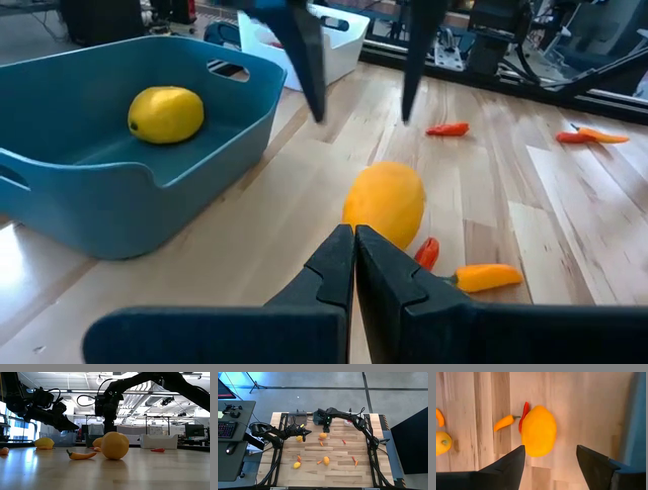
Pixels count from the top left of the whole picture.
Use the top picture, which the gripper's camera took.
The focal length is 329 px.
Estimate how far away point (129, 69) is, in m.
0.289
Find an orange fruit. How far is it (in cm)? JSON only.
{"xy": [385, 202], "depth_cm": 20.4}
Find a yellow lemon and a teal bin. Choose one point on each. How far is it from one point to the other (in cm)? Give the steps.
Yellow lemon: at (168, 111), depth ~ 27.8 cm
Teal bin: at (120, 191), depth ~ 15.7 cm
Difference across the image ~ 7.4 cm
Depth difference = 27.8 - 15.7 = 12.1 cm
Straight-line distance = sqrt(difference across the image**2 + depth difference**2) = sqrt(7.4**2 + 12.1**2) = 14.2 cm
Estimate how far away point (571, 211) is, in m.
0.309
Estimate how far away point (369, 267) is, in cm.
8.1
